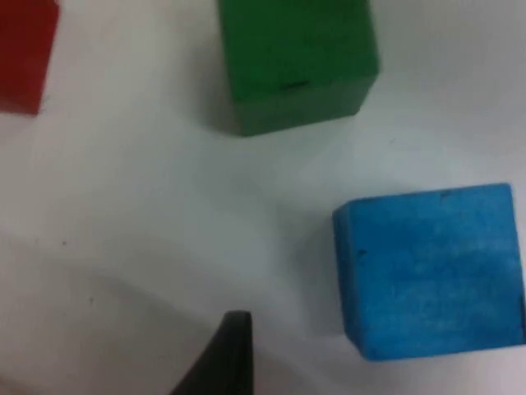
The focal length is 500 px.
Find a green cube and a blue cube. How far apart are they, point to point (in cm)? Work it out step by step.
Green cube: at (291, 62), depth ≈ 16.0 cm
Blue cube: at (431, 271), depth ≈ 15.4 cm
Difference across the image ≈ 7.8 cm
Depth difference = 16.0 − 15.4 = 0.6 cm
Distance = √(difference across the image² + depth difference²) = √(7.8² + 0.6²) = 7.8 cm
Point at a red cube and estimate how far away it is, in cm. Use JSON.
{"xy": [25, 54], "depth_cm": 19.8}
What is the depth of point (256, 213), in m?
0.205
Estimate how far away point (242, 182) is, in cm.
20.7
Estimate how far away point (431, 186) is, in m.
0.204
